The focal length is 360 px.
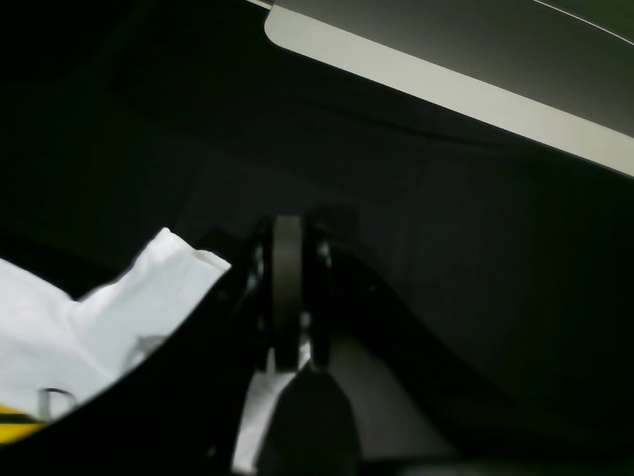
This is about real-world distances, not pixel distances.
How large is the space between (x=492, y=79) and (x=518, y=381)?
0.33 metres

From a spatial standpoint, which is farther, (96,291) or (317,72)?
(317,72)

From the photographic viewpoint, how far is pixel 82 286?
0.28 meters

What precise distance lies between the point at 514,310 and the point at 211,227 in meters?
0.30

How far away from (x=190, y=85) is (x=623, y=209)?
502 mm

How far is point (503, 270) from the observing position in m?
0.38

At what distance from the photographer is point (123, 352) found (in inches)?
10.76

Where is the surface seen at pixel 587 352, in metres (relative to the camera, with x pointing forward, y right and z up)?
(0.367, 0.265, -0.112)

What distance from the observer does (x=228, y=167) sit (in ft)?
1.13

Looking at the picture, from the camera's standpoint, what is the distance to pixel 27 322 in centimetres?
26.2

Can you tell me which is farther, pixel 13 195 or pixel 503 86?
pixel 503 86

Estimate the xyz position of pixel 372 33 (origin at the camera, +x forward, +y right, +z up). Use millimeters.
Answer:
(420, 63, 235)

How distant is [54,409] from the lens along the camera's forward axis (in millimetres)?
253

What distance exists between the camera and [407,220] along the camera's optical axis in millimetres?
372

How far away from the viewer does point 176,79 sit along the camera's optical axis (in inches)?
14.24

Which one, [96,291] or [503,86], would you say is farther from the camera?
[503,86]

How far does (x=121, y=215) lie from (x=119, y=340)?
10.6 cm

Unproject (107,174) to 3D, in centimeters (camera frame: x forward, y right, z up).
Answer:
(31.6, -18.8, 5.7)

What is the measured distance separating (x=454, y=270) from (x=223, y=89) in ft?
0.98

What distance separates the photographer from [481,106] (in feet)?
1.42

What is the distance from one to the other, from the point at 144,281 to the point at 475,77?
16.60 inches
